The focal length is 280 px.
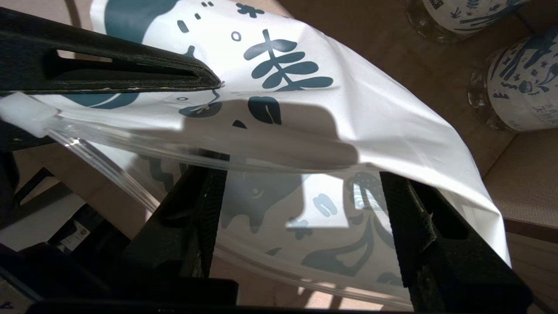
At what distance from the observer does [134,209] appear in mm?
202

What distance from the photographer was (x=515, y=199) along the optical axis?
7.66 inches

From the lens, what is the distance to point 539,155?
20.2 centimetres

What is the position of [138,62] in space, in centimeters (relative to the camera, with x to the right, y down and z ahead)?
(-4.9, -3.3, 9.8)

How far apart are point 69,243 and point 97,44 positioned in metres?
0.72

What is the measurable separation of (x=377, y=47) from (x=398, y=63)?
0.02 m

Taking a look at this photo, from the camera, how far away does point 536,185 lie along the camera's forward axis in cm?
18.7

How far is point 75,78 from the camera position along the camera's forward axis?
8.9 cm

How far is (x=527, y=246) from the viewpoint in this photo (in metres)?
0.19

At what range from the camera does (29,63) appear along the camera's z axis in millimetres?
83

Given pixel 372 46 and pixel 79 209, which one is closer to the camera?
pixel 372 46

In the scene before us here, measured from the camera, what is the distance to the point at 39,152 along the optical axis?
0.20 meters

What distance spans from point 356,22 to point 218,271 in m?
0.22

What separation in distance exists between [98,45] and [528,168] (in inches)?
10.47

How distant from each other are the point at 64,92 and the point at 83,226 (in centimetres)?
77.3

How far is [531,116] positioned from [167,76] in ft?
0.76

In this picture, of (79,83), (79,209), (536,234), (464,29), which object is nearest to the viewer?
(79,83)

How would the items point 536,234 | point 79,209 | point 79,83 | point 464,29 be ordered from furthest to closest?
point 79,209 > point 464,29 > point 536,234 > point 79,83

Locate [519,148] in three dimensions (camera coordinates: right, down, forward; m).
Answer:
(0.190, -0.008, 0.222)

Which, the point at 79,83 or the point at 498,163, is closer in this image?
the point at 79,83

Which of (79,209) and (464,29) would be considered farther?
(79,209)

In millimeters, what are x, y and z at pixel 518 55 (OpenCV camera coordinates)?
(162, -70, 190)

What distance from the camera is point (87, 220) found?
0.71m
